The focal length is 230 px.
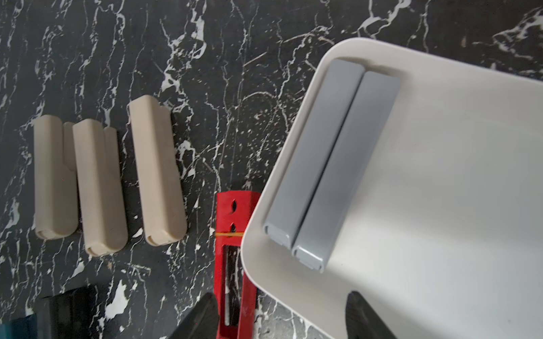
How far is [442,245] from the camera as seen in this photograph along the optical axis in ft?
0.521

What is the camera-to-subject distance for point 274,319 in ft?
0.640

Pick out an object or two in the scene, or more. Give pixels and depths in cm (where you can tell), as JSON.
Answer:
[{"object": "white storage box", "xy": [476, 197], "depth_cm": 15.6}, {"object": "red pliers", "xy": [234, 249]}]

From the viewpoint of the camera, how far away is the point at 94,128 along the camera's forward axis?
0.271m

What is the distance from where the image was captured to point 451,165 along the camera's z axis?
16.4cm

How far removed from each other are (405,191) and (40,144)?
410 mm

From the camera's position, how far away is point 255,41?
248 millimetres

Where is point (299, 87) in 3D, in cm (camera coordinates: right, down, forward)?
(2.8, -7.5, 22.2)

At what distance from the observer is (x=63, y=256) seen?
30.3cm

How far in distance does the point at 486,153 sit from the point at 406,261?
9.4 centimetres

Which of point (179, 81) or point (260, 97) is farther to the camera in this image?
point (179, 81)

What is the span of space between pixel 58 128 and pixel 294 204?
0.327 metres

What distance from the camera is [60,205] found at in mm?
288

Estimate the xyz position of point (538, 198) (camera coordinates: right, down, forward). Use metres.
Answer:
(0.182, 0.019, 0.143)

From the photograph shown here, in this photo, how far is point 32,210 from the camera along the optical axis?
0.340 metres

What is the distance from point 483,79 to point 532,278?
126 millimetres

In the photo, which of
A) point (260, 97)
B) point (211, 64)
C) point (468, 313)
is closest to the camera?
point (468, 313)

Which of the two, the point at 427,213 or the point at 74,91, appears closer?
the point at 427,213
